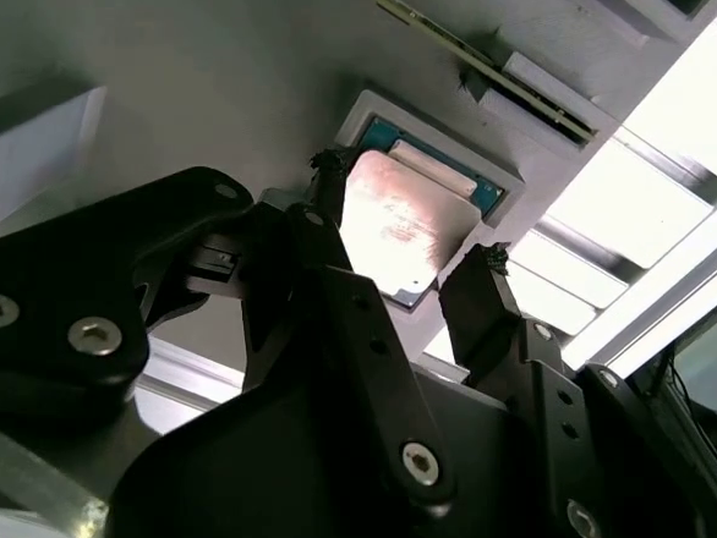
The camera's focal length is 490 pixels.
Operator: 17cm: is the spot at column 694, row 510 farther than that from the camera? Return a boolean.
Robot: false
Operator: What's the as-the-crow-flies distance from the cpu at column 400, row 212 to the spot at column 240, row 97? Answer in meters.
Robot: Approximately 0.060m.
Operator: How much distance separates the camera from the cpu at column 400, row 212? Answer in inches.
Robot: Roughly 5.7in from the viewpoint.
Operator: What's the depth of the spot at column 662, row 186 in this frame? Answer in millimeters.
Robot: The spot at column 662, row 186 sits about 163mm away.
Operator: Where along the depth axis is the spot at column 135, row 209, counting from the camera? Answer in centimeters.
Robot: Looks like 8.9cm.
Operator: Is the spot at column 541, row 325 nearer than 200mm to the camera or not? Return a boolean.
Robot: true
